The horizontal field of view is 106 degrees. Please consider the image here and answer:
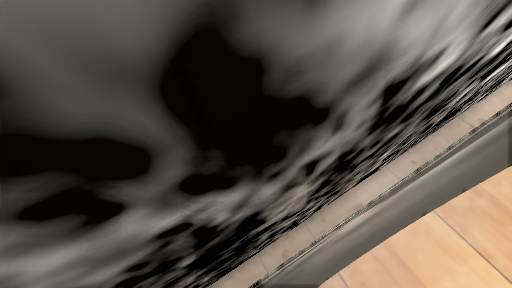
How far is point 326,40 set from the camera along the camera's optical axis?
68 mm

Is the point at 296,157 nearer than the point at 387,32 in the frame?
No

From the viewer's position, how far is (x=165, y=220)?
0.10 m

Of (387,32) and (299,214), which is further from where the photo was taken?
(299,214)

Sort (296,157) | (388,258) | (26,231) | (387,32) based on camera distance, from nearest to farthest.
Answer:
(26,231)
(387,32)
(296,157)
(388,258)

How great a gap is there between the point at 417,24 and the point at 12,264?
0.626ft

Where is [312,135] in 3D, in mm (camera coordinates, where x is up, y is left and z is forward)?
(5, -36, 123)

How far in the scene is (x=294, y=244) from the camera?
49.2 centimetres

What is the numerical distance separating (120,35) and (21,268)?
0.10m

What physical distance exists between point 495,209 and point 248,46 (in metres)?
0.71

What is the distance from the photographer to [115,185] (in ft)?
0.22

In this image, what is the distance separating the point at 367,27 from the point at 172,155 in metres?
0.09

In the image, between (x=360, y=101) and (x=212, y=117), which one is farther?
(x=360, y=101)

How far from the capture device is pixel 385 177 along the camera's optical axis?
531mm

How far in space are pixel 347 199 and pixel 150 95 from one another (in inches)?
22.36

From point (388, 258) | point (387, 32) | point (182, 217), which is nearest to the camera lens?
point (387, 32)

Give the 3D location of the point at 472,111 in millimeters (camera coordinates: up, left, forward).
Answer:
(97, -645, 579)

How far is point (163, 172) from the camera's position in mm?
75

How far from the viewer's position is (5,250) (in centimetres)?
6.3

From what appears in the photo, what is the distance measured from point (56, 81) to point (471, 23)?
20.4 centimetres

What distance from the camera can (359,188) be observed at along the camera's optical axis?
1.737ft

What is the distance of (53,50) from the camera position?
0.04 meters

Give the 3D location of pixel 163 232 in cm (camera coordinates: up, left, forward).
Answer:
(-5.2, 5.5, 11.5)
